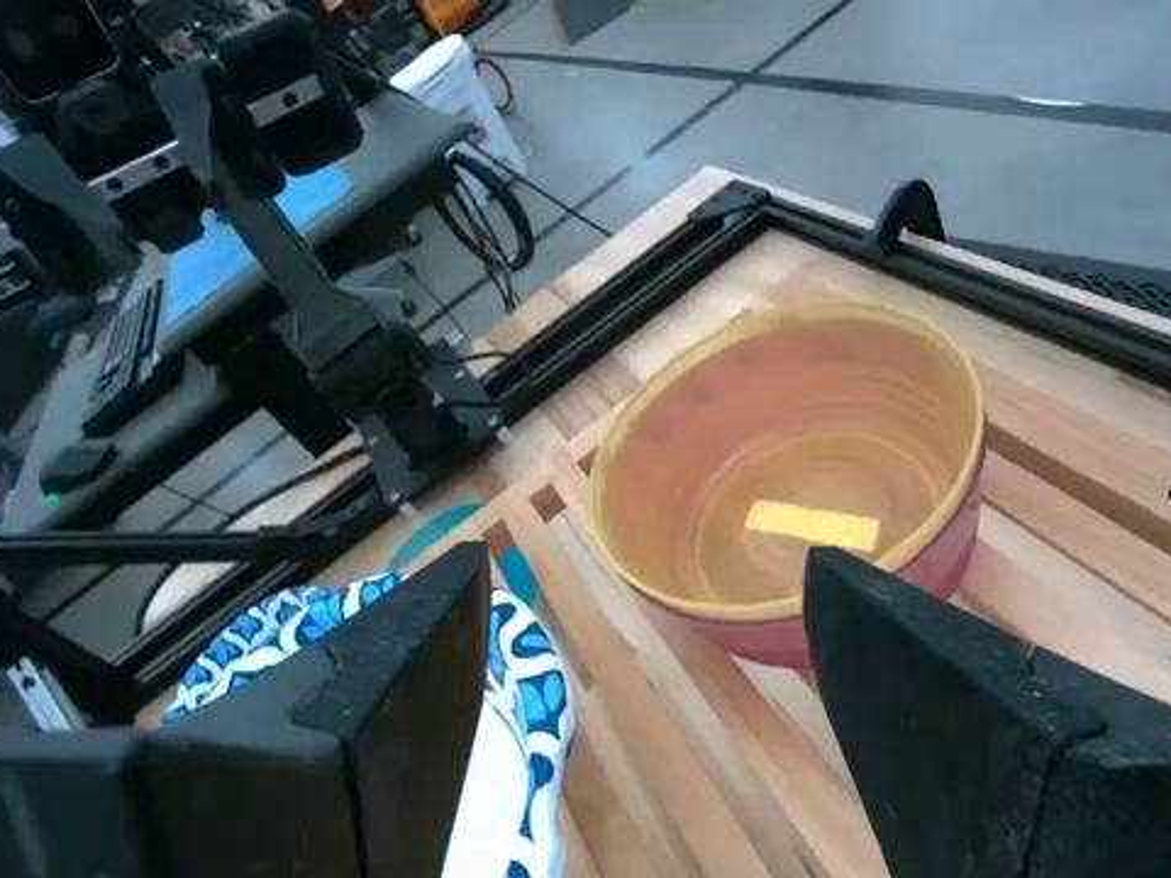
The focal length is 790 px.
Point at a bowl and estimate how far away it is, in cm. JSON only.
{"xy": [794, 442], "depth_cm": 28.4}
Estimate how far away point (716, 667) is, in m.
0.259
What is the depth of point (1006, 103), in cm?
212.5
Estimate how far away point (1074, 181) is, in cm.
179.8
